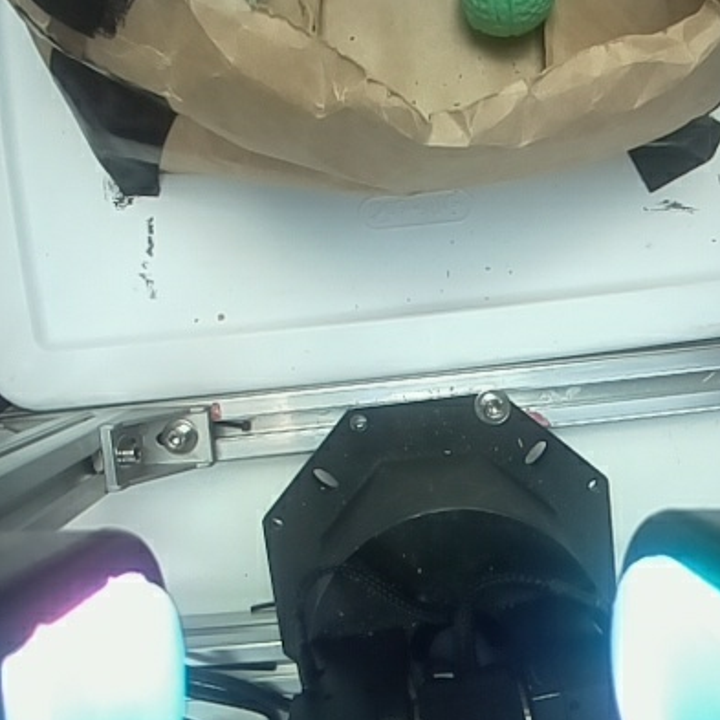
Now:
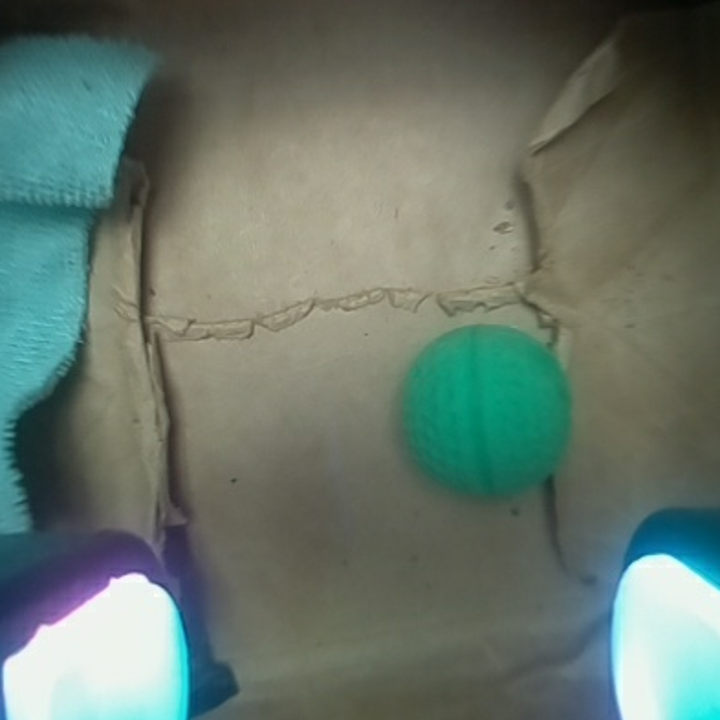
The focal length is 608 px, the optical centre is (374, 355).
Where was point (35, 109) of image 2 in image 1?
out of view
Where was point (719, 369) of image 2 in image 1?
[648, 2]
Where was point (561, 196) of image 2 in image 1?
out of view
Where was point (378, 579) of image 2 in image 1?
[432, 104]
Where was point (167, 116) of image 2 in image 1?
out of view
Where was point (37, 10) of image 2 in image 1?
out of view
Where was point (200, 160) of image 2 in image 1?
out of view
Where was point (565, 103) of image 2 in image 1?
out of view
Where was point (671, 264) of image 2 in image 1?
out of view
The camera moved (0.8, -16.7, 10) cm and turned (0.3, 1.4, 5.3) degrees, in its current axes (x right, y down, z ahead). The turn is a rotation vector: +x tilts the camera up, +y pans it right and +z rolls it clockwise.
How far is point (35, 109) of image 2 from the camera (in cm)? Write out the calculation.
Match in image 1: out of view, so can't triangulate
Depth ≈ 11.5 cm
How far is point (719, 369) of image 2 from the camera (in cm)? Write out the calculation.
Match in image 1: (648, 2)
Lens distortion: too large to triangulate
Depth ≈ 15.6 cm
